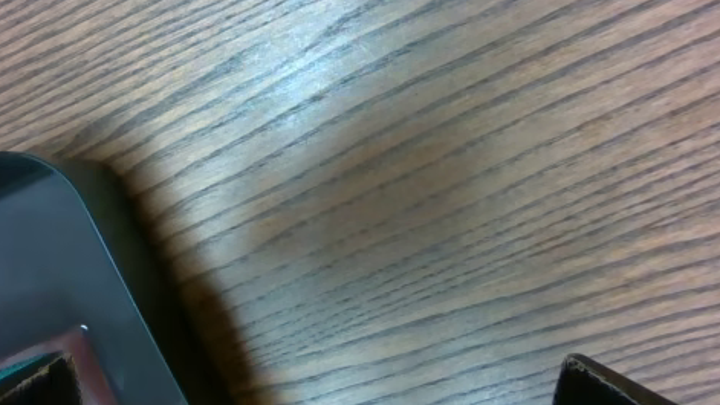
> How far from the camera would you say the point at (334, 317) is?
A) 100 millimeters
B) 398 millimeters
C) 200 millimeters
C)
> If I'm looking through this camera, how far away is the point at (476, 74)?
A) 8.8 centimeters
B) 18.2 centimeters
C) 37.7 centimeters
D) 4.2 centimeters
B)
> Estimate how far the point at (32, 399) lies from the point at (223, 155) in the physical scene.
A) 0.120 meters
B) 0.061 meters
A)
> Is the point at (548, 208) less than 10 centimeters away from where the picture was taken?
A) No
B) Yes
A)
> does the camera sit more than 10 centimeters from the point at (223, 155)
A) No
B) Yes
B)
